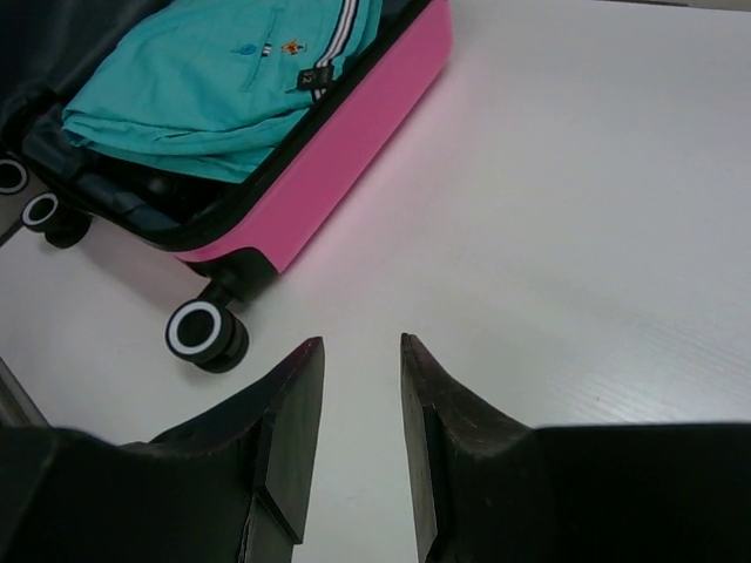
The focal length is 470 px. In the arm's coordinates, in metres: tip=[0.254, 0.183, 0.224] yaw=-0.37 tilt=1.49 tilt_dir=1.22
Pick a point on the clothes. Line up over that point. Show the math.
Clothes: at (200, 88)
Going straight down, the gripper lands at: (457, 481)
Offset right in the image ≈ -0.196 m
Offset up in the image ≈ 0.349 m
Image right, in the arm's axes = (cos(yaw), sin(yaw)) = (cos(-0.37), sin(-0.37)) = (0.932, -0.362)
Image up, in the arm's axes = (-sin(yaw), cos(yaw)) = (0.362, 0.932)
Move = offset right × image right + offset up × image up = -0.196 × (0.932, -0.362) + 0.349 × (0.362, 0.932) = (-0.056, 0.396) m
Goal = tip + move = (0.254, 0.183) + (-0.056, 0.396) = (0.198, 0.579) m
Length of the move = √((-0.056)² + 0.396²) = 0.400 m
Already lined up (within 0.02 m)? 0.400 ≥ 0.02, so no
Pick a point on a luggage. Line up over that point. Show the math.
Luggage: at (340, 141)
Going straight down, the gripper lands at: (457, 481)
Offset right in the image ≈ -0.062 m
Offset up in the image ≈ 0.271 m
Image right, in the arm's axes = (cos(yaw), sin(yaw)) = (cos(-0.37), sin(-0.37)) = (0.932, -0.362)
Image up, in the arm's axes = (-sin(yaw), cos(yaw)) = (0.362, 0.932)
Move = offset right × image right + offset up × image up = -0.062 × (0.932, -0.362) + 0.271 × (0.362, 0.932) = (0.040, 0.275) m
Goal = tip + move = (0.254, 0.183) + (0.040, 0.275) = (0.294, 0.458) m
Length of the move = √(0.040² + 0.275²) = 0.278 m
Already lined up (within 0.02 m)? 0.278 ≥ 0.02, so no
